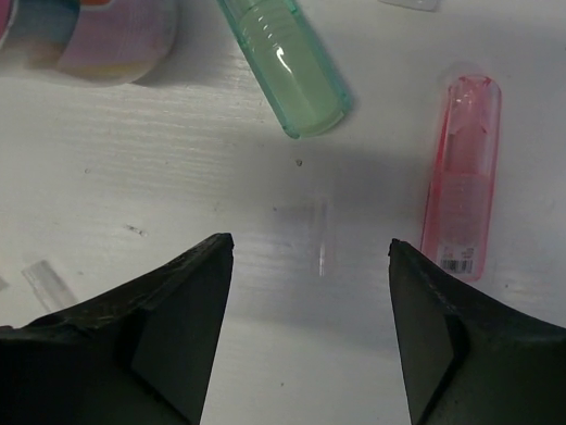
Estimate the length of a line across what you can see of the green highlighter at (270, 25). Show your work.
Actual size: about 2.5 cm
Edges: (238, 43), (301, 10)
Apparent size = sqrt((301 - 238)^2 + (43 - 10)^2) = 71 px
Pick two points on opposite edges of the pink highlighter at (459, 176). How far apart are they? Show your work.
Actual size: about 2.4 cm
Edges: (433, 173), (494, 181)
Apparent size = sqrt((494 - 433)^2 + (181 - 173)^2) = 62 px
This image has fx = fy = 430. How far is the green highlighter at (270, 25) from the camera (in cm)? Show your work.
Depth = focal length * actual size / apparent size = 430 * 2.5 / 71 = 15.1 cm
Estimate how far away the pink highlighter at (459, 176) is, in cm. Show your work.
Depth = focal length * actual size / apparent size = 430 * 2.4 / 62 = 16.6 cm
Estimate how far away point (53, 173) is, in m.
0.174
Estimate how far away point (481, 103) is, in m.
0.160
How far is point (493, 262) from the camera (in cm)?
18.9
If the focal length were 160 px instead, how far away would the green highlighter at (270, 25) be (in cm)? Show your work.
Depth = focal length * actual size / apparent size = 160 * 2.5 / 71 = 5.6 cm
